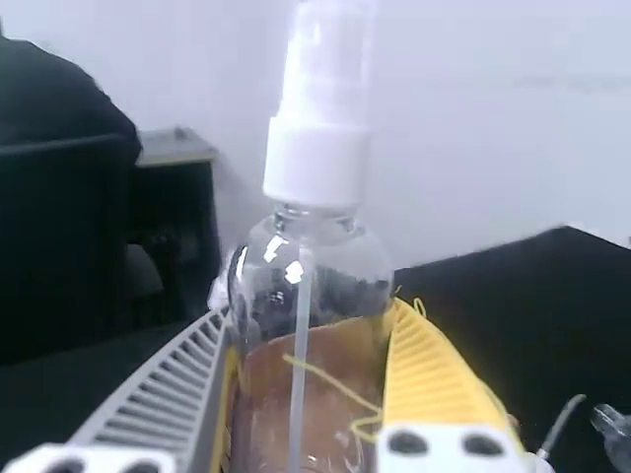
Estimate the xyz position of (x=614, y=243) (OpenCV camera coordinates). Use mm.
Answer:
(422, 18, 611)

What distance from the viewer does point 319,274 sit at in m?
0.101

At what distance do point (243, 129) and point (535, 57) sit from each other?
3.457ft

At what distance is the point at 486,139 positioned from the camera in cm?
77.1

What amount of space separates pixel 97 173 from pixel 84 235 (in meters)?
0.080

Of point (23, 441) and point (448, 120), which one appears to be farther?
point (448, 120)

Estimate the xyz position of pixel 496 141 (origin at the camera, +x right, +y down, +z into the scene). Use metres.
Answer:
(0.322, -0.149, 0.755)

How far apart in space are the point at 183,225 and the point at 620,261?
1.374 meters

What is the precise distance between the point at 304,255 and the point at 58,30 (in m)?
1.819

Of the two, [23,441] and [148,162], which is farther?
[148,162]

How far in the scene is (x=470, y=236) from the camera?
2.802 feet

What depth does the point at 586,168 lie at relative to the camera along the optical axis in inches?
24.68

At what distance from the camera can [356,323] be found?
0.103 metres

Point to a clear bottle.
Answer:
(306,286)

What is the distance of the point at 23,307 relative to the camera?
1.830 ft

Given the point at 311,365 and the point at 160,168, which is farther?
the point at 160,168

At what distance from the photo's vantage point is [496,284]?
0.579m

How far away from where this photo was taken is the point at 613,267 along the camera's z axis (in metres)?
0.595
